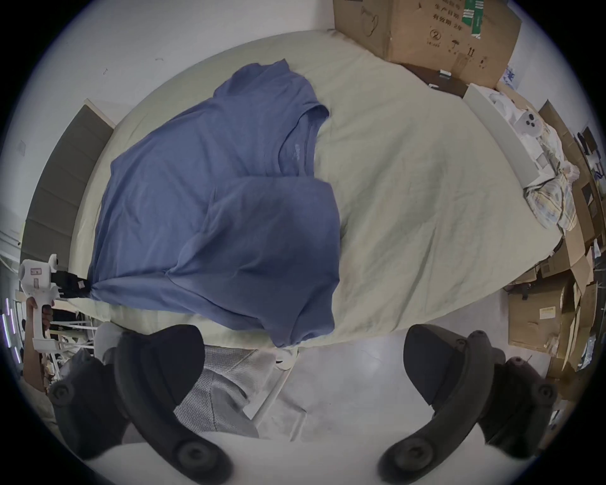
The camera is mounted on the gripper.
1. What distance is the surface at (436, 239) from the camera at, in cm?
17
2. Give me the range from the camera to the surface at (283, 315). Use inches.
6
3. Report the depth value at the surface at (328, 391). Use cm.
53
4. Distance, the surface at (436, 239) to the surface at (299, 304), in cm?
17
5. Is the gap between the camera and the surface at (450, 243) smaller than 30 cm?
yes
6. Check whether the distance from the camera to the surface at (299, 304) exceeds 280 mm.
no
